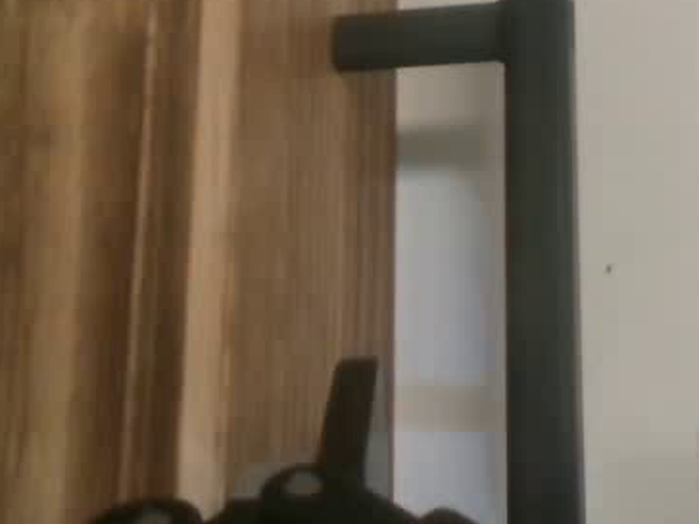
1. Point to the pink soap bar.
I don't see a pink soap bar.
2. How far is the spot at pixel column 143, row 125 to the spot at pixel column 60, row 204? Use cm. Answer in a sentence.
The distance of the spot at pixel column 143, row 125 from the spot at pixel column 60, row 204 is about 1.9 cm.
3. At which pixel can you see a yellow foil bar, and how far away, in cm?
I can't find the yellow foil bar in this picture.
